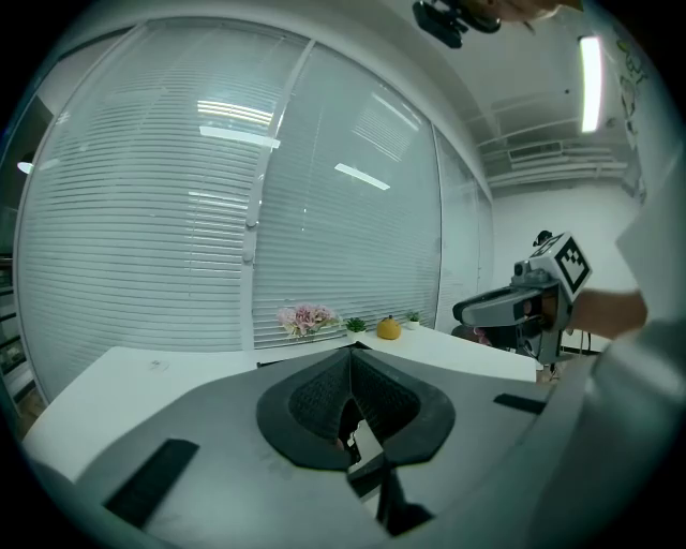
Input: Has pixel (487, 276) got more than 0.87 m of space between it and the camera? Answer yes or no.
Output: yes
